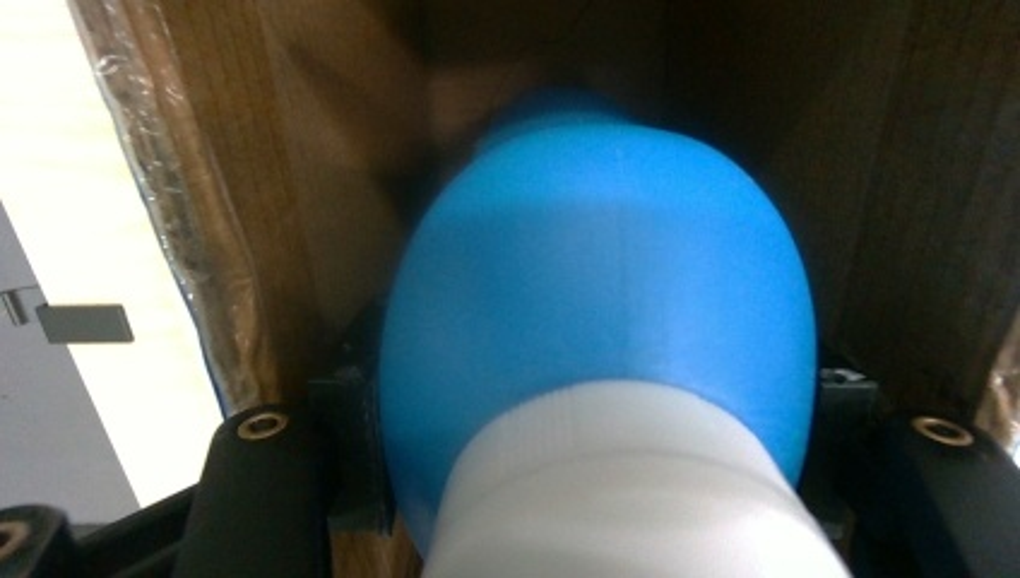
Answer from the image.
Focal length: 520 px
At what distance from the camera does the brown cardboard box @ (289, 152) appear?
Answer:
0.080m
